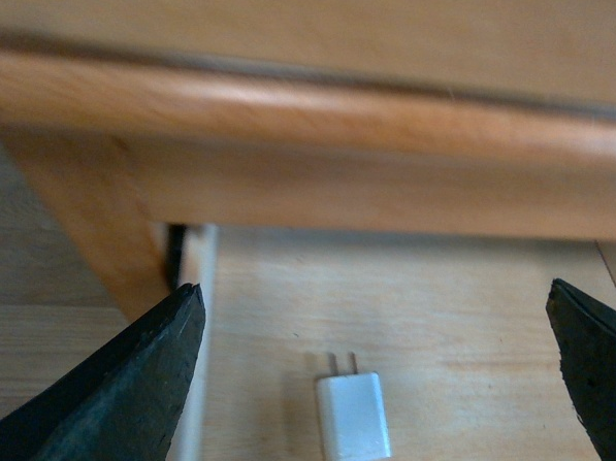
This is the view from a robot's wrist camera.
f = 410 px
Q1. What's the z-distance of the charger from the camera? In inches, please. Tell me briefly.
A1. The depth of the charger is 9.9 inches.

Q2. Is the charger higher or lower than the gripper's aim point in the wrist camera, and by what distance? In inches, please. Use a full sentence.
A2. In the wrist camera image, the vertical offset of the charger from the gripper's pointing line is 6.4 inches down.

